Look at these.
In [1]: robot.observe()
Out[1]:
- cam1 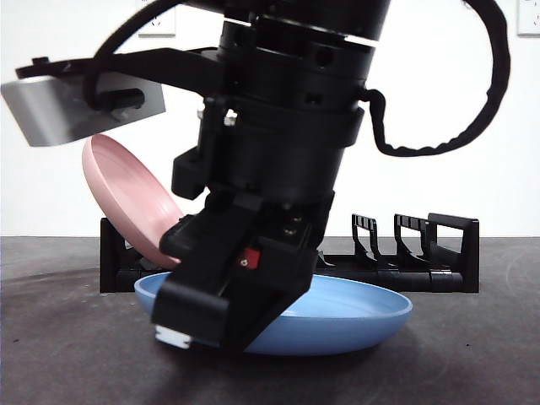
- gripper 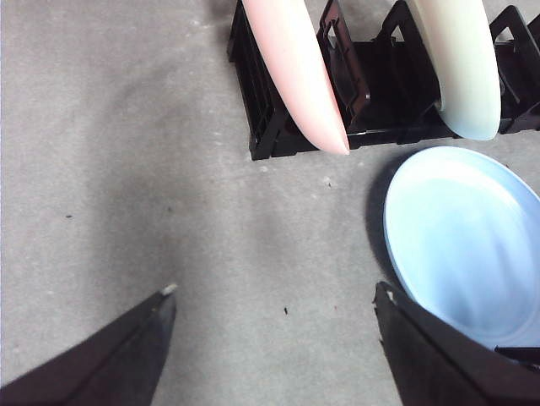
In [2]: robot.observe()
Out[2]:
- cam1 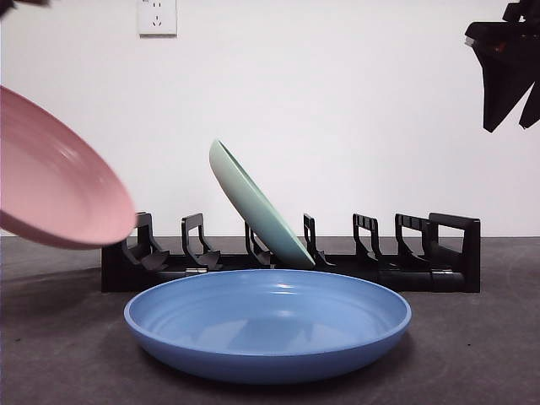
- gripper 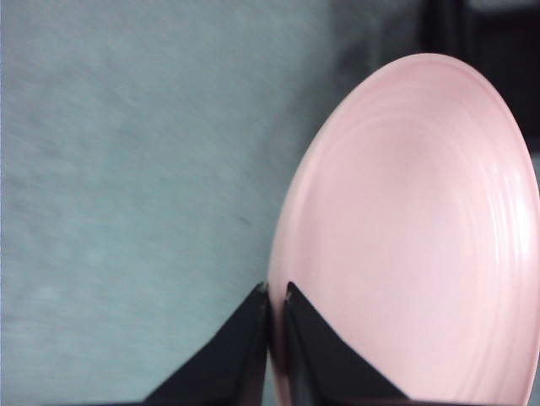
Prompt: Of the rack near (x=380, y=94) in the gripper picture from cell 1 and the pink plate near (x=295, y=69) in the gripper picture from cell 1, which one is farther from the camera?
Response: rack

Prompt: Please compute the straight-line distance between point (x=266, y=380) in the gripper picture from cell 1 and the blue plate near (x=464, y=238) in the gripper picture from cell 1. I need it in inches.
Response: 9

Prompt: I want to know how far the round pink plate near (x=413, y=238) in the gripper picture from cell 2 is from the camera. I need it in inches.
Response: 7

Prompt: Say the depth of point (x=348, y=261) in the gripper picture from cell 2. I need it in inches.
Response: 6

